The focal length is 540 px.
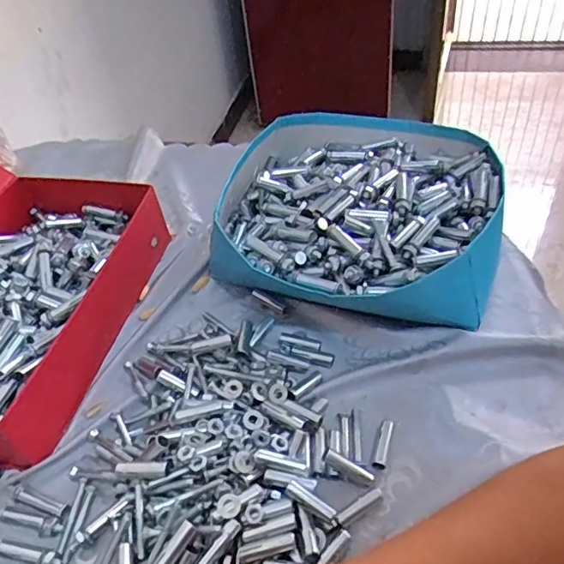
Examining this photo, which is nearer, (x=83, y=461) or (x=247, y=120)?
(x=83, y=461)

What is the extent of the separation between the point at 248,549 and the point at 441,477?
0.497 ft

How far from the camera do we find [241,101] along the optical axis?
2.24 m

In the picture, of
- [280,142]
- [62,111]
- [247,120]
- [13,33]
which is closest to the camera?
[280,142]

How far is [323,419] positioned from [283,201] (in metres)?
0.23

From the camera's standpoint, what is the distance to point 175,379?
18.94 inches

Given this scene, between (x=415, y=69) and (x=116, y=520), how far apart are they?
2.56 metres

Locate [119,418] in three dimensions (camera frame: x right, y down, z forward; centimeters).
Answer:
(-13.8, 11.6, 46.3)

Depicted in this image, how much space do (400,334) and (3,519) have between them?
1.194 ft

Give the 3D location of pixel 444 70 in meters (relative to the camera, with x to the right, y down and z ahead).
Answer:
(0.761, -0.990, 2.550)

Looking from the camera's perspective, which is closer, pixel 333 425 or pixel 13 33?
pixel 333 425

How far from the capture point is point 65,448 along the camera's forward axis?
0.46 metres

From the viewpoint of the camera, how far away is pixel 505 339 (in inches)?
19.27

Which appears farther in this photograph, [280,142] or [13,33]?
[13,33]

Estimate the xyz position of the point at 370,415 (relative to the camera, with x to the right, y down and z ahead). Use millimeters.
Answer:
(75, 113, 463)

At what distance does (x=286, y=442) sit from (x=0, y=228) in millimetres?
420

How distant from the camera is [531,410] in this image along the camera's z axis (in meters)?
0.46

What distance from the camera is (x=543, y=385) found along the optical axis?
1.552ft

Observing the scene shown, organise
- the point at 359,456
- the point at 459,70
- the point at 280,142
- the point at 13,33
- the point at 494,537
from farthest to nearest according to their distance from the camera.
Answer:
the point at 459,70 → the point at 13,33 → the point at 280,142 → the point at 359,456 → the point at 494,537

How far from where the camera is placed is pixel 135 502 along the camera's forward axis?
0.40 m

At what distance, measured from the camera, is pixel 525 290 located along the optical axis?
54.8cm

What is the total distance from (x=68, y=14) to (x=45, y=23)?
94 millimetres

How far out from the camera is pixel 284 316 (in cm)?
54.5
